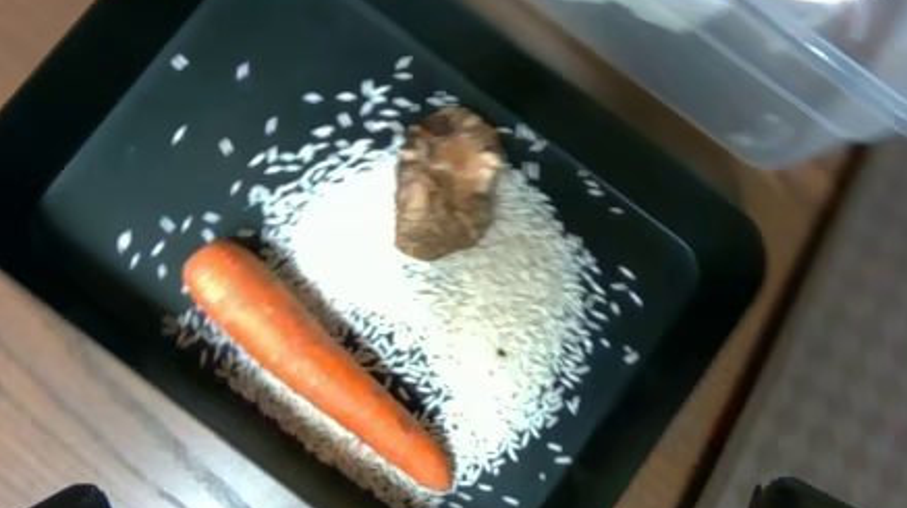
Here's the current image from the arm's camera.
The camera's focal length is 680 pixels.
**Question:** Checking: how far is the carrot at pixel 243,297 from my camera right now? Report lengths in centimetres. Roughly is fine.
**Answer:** 25 centimetres

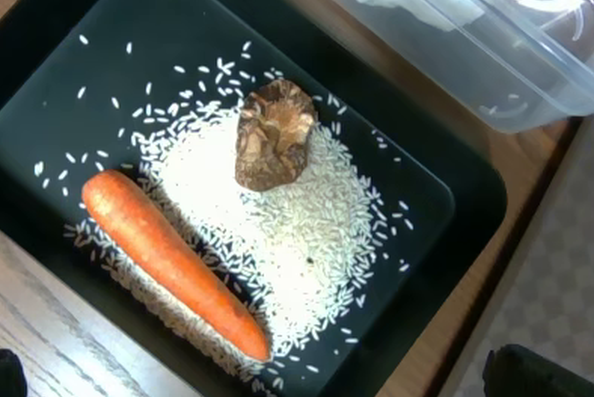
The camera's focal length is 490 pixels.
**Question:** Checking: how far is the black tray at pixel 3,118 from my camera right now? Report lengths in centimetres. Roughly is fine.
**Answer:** 28 centimetres

